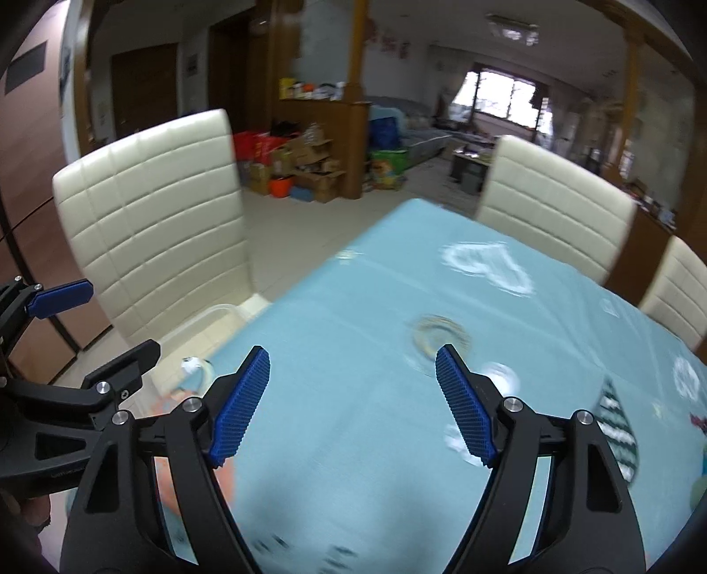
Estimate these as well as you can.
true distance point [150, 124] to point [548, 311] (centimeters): 434.2
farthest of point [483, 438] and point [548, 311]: point [548, 311]
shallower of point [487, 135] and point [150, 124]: point [150, 124]
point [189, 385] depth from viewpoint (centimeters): 21.9
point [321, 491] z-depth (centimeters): 16.4
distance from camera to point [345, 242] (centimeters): 179.7
